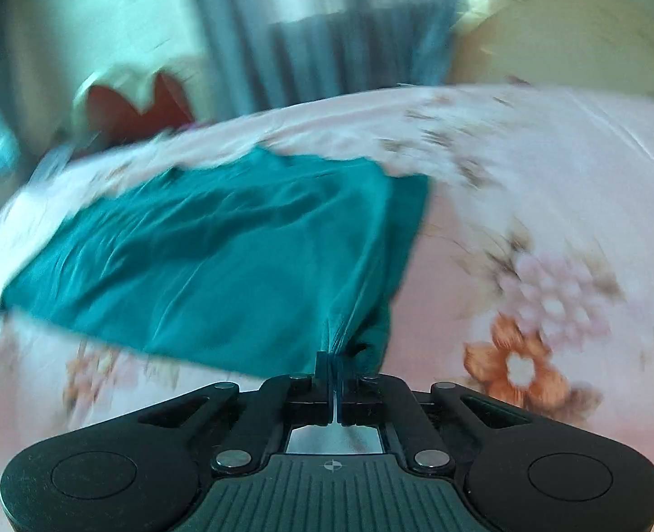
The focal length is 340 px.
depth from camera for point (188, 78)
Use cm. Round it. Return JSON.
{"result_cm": 156}

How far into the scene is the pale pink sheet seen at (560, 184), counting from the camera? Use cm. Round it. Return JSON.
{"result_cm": 26}

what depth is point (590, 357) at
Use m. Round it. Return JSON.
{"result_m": 0.14}

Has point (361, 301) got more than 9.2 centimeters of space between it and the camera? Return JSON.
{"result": true}

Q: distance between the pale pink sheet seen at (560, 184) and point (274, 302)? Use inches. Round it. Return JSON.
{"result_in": 11}

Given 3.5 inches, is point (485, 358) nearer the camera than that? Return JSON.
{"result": false}

